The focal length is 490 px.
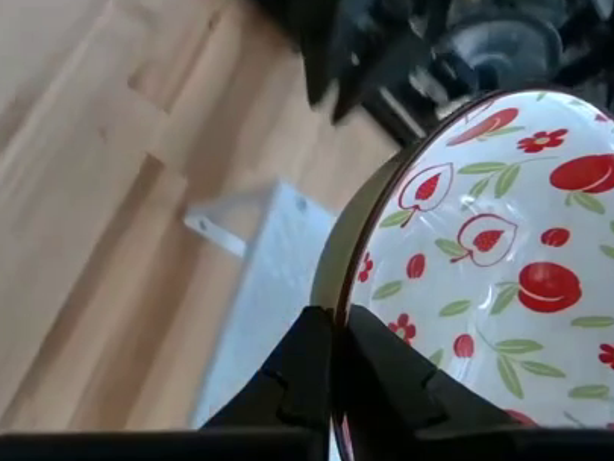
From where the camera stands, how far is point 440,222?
0.511 ft

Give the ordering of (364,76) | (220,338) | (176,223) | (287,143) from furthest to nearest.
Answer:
(287,143)
(176,223)
(364,76)
(220,338)

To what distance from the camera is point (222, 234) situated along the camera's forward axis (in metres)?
0.458

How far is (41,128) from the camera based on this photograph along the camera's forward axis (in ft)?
1.177

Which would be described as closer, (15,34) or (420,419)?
(420,419)

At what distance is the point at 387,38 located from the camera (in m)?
0.322

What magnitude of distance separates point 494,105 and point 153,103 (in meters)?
0.357

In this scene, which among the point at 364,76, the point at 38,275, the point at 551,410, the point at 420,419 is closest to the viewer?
the point at 420,419

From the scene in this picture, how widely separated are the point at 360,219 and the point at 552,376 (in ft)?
0.339

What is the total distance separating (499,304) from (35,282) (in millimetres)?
313

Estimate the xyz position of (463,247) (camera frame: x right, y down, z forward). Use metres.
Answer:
(0.051, 0.006, 0.164)

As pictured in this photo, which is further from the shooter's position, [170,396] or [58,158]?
[170,396]

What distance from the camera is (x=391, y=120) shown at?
642 mm

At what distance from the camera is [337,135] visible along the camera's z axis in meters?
0.586

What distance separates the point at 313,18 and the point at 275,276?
0.169 meters

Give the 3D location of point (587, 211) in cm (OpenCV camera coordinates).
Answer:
(9.1, -0.6, 16.2)

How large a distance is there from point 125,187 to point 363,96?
209 millimetres

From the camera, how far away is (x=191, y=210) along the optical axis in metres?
0.440

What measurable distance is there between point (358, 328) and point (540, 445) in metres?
0.056

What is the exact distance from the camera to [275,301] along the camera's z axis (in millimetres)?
319

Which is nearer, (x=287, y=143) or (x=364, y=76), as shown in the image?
(x=364, y=76)

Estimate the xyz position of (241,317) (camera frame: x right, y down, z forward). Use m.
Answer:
(-0.040, 0.053, 0.299)

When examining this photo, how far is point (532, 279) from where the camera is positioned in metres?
0.173
